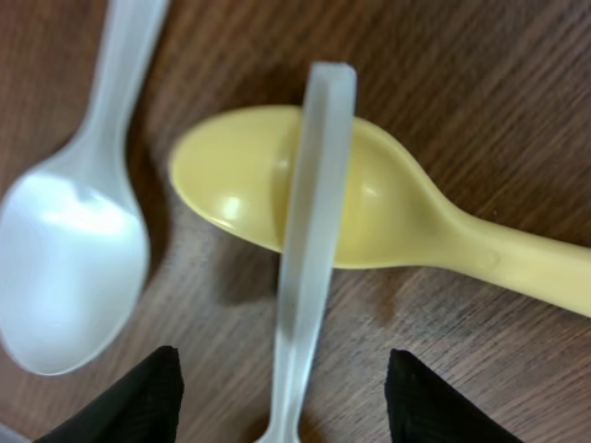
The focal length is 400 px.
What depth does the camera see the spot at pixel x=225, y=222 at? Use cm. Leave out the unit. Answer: 8.8
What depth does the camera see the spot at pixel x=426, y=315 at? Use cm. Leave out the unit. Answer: 10.3
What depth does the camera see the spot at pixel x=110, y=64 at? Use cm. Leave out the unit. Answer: 8.2
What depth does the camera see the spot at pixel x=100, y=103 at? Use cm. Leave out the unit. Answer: 8.5
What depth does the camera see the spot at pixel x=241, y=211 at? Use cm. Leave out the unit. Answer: 8.6
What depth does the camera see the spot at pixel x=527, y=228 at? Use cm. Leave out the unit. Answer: 8.9
